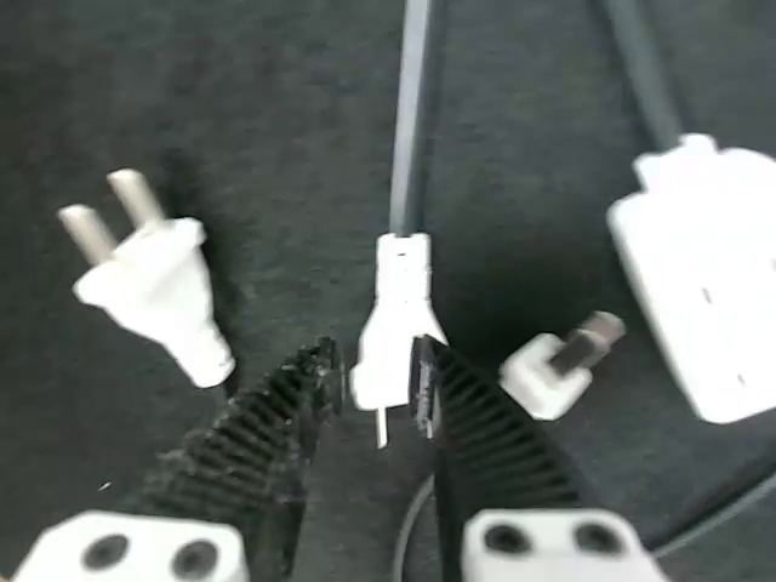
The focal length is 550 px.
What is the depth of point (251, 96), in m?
0.102
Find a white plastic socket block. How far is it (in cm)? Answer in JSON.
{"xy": [694, 235], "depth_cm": 9.6}
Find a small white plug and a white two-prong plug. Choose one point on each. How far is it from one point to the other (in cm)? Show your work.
Small white plug: at (149, 281), depth ~ 11.1 cm
White two-prong plug: at (546, 376), depth ~ 11.7 cm
Difference across the image ~ 8.4 cm
Depth difference = 11.7 - 11.1 = 0.6 cm
Straight-line distance = sqrt(difference across the image**2 + depth difference**2) = sqrt(8.4**2 + 0.6**2) = 8.4 cm
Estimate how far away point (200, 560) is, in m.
0.074
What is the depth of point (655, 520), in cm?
15.3
